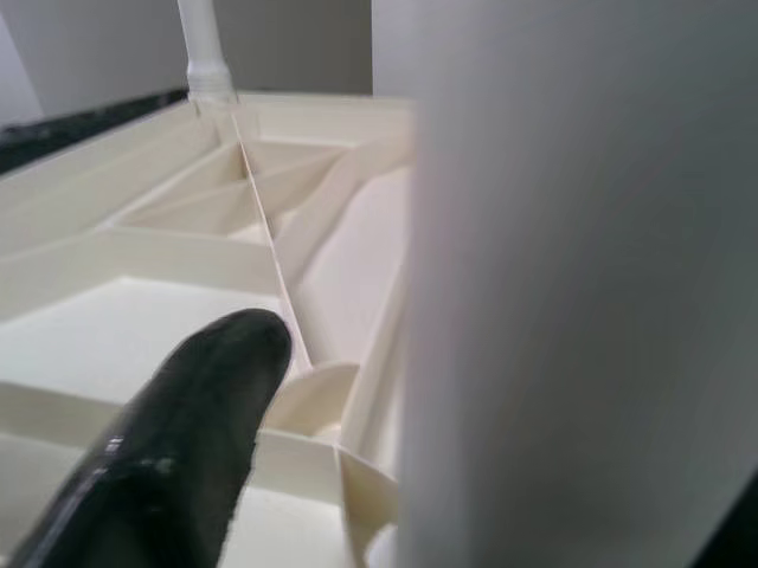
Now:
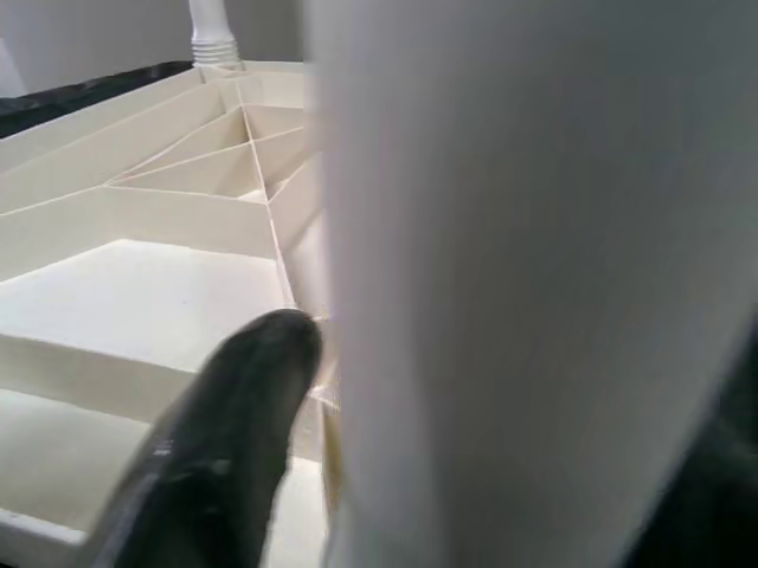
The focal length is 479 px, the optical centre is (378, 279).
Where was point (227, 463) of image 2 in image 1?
on the gripper
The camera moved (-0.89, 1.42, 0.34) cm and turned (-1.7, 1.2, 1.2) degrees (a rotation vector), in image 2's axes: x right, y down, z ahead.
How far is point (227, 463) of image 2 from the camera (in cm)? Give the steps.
In image 1: it moves with the camera, so can't triangulate
Estimated depth ≈ 6.0 cm
